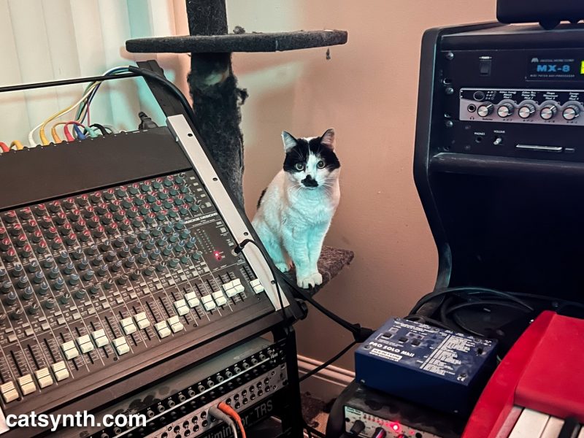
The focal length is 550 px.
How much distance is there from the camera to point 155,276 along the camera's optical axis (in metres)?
0.80

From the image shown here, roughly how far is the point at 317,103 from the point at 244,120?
0.23 metres

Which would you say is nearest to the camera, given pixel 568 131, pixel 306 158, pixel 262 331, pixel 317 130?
pixel 568 131

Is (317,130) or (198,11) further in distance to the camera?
(317,130)

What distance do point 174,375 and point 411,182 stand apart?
76 centimetres

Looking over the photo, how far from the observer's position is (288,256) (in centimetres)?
128

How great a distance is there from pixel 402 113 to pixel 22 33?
0.82 m

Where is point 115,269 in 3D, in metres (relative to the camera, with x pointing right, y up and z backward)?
(-0.25, -0.07, -0.78)

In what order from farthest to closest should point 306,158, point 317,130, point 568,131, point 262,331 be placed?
point 317,130
point 306,158
point 262,331
point 568,131

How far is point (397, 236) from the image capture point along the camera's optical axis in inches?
53.4

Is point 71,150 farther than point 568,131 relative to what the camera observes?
Yes

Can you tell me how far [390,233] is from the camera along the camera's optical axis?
4.48 feet

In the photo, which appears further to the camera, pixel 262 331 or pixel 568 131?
pixel 262 331

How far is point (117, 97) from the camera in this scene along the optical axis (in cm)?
129

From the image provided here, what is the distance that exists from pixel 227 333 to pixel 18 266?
0.30 meters

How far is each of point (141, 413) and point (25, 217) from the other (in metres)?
0.32

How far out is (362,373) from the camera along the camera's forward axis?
68cm

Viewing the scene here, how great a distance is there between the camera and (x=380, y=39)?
124 centimetres

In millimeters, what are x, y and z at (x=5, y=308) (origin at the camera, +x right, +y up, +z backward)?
(-364, -114, -698)

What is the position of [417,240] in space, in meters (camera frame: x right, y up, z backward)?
(0.30, -0.05, -1.33)

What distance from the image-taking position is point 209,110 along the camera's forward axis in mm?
1202

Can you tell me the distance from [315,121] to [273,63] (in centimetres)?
19

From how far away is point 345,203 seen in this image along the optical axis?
1421mm
